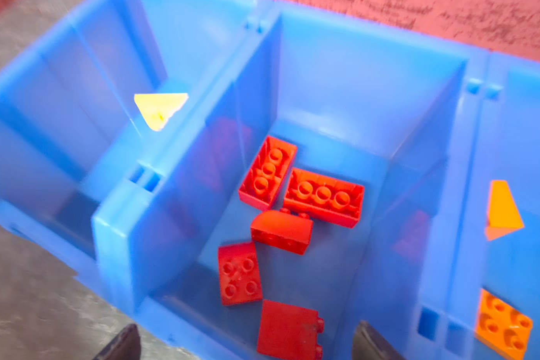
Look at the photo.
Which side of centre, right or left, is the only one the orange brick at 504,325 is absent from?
left
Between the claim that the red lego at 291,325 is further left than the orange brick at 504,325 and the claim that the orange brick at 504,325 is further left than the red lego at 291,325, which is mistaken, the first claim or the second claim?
the second claim
